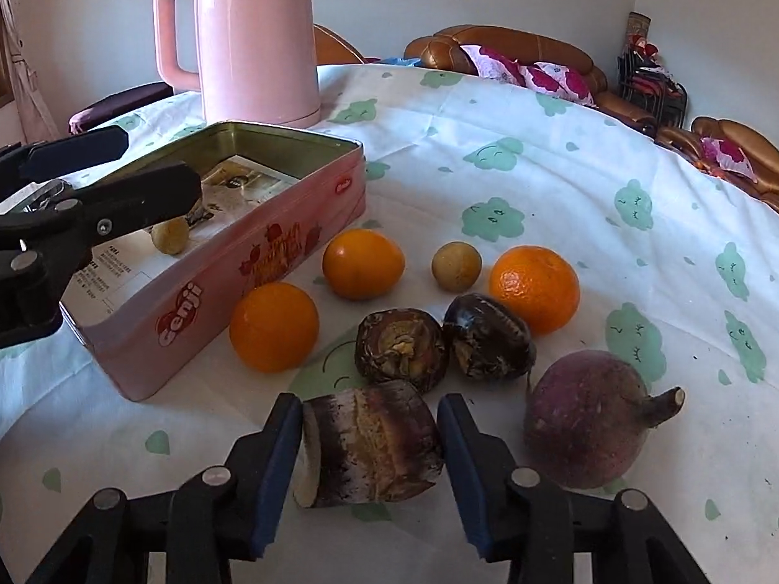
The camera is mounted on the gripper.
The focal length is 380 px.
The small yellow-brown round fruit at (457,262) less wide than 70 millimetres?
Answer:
Yes.
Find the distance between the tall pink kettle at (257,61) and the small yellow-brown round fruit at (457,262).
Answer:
305 millimetres.
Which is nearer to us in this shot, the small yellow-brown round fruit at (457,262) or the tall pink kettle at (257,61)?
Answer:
The small yellow-brown round fruit.
